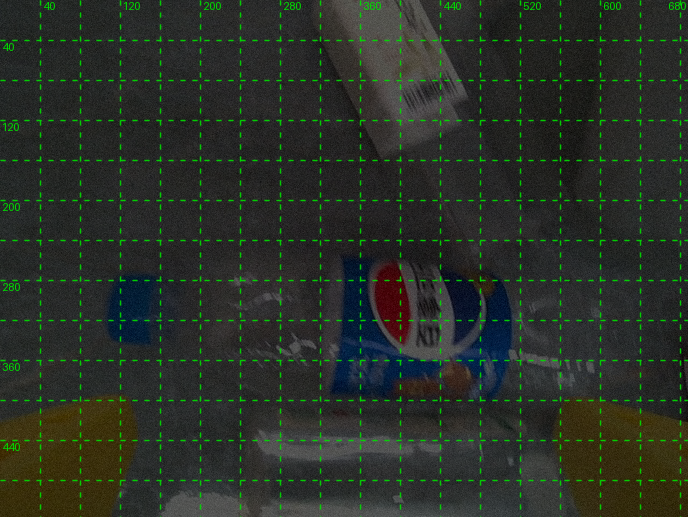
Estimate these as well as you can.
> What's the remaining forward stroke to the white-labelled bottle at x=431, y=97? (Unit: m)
The white-labelled bottle at x=431, y=97: 0.142 m.
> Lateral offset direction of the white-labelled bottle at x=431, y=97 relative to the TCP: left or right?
I'd say right.
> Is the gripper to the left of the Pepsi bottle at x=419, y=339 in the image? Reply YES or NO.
YES.
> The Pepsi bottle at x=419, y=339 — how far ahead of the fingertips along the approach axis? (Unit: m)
0.075 m along the approach axis.
